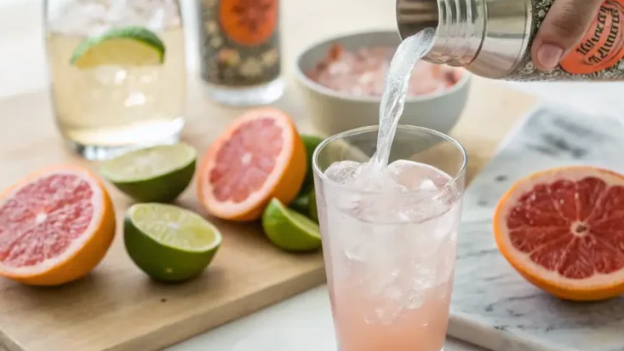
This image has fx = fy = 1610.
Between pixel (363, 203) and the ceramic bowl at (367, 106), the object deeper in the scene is the ceramic bowl at (367, 106).
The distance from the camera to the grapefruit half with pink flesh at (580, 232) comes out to 93 cm.
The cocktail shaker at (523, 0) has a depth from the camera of 88 cm.
